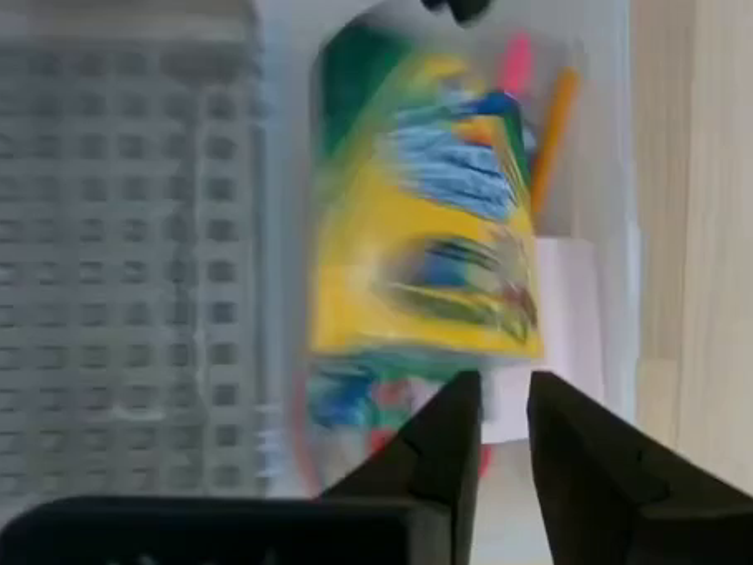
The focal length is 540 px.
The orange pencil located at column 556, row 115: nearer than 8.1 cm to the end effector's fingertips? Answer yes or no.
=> no
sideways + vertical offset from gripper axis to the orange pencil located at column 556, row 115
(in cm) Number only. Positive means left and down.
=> -3.2, -5.3
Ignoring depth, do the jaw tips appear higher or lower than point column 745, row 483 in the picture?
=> higher
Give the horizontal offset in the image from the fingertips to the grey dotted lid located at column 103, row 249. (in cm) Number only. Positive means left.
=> +15.3
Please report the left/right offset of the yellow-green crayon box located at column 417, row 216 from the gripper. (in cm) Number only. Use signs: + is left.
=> +2.3
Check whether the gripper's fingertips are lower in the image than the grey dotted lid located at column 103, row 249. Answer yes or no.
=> yes
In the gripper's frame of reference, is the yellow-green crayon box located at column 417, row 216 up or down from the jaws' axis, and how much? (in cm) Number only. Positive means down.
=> -2.2
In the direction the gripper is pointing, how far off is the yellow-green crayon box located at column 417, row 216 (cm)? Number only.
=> 7.8
